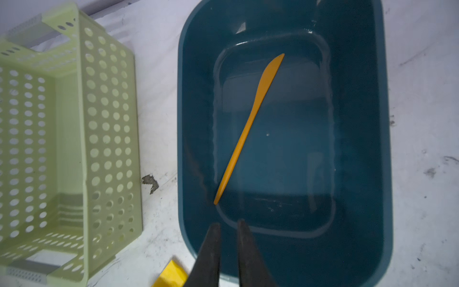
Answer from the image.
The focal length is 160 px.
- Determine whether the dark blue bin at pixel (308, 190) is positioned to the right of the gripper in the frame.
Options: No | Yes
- Yes
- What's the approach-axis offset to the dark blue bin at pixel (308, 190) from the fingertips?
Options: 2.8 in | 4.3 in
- 2.8 in
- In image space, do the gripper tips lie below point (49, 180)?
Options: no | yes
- yes
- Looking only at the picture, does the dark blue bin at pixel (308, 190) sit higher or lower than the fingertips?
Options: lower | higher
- higher
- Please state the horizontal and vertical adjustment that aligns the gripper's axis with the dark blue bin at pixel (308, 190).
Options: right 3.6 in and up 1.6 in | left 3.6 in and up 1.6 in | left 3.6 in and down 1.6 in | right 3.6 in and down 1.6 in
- right 3.6 in and down 1.6 in
